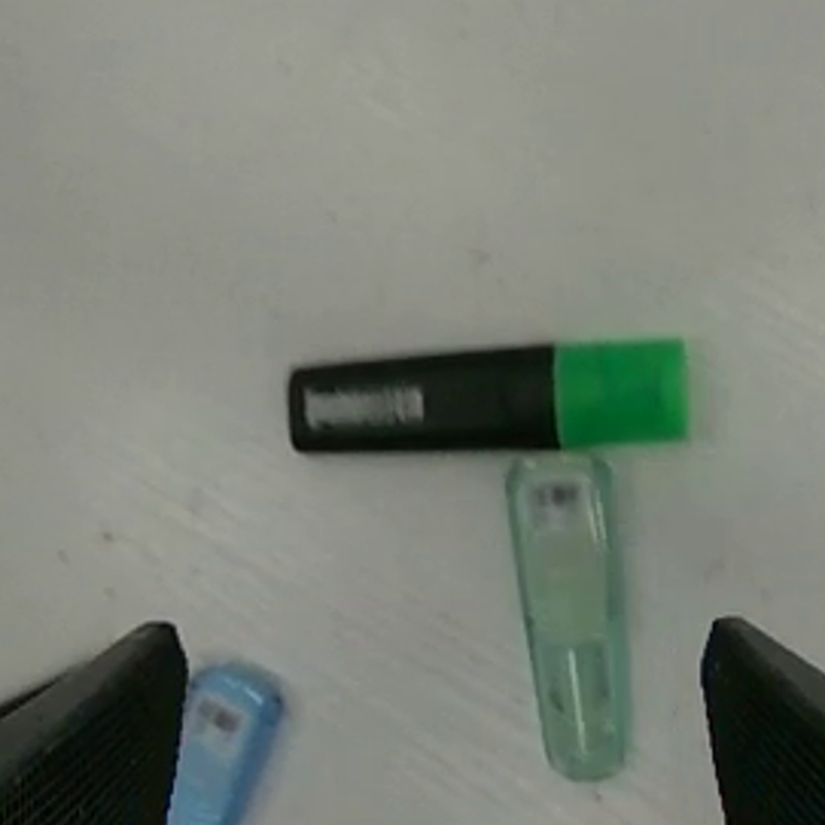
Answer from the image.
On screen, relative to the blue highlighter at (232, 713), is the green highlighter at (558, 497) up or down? Up
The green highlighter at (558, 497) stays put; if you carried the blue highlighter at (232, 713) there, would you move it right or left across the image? Right
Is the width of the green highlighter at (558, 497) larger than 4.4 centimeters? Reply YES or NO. NO
